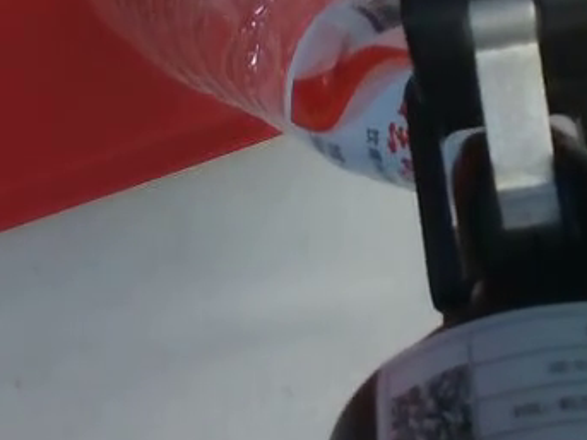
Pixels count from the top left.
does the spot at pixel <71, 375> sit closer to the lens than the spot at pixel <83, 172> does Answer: No
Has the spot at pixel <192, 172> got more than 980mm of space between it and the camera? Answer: No
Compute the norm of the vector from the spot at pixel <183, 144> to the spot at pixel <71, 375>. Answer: In the real scene, the spot at pixel <183, 144> and the spot at pixel <71, 375> are separated by 139mm, point to point.
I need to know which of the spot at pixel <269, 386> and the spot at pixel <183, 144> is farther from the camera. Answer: Looking at the spot at pixel <269, 386> and the spot at pixel <183, 144>, the one further back is the spot at pixel <269, 386>.
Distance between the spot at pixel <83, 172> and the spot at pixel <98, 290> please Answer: A straight line from the spot at pixel <83, 172> to the spot at pixel <98, 290> would be 67mm long.
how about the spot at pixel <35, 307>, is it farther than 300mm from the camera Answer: Yes
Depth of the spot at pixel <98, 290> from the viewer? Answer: The range from the camera to the spot at pixel <98, 290> is 479mm.
